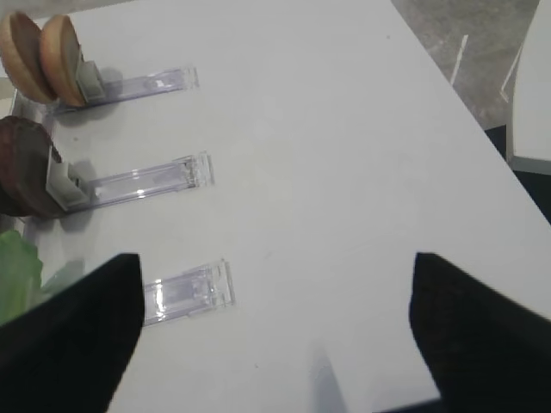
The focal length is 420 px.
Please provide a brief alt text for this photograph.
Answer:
Toy food pieces and clear plastic strips on a white table
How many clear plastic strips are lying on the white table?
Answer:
Three strips
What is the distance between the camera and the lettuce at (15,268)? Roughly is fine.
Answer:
~11 inches.
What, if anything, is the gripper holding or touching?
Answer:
The gripper does not appear to be holding anything.
